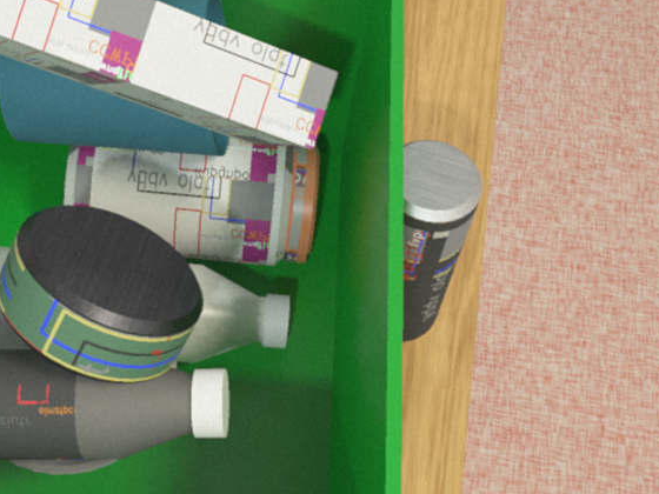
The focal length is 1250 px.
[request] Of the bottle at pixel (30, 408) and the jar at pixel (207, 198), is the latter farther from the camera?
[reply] Yes
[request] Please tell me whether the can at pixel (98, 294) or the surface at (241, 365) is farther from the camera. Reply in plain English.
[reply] Depth comparison of the can at pixel (98, 294) and the surface at (241, 365): the farther is the surface at (241, 365).
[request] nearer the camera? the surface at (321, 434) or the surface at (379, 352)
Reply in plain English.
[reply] In the comparison between the surface at (321, 434) and the surface at (379, 352), the closer to the camera is the surface at (379, 352).
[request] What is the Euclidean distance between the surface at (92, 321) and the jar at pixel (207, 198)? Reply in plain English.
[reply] As the crow flies, the surface at (92, 321) to the jar at pixel (207, 198) is 21.9 cm.
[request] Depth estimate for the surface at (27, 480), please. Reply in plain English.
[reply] Relative to the camera, the surface at (27, 480) sits at a depth of 66.7 cm.
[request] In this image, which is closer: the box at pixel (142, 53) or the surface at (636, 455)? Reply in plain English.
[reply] Of the box at pixel (142, 53) and the surface at (636, 455), the shallower in depth is the box at pixel (142, 53).
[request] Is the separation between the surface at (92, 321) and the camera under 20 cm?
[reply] No
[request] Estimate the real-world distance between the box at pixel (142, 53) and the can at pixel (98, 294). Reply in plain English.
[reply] Measured in 3D, the distance from the box at pixel (142, 53) to the can at pixel (98, 294) is 10.6 cm.
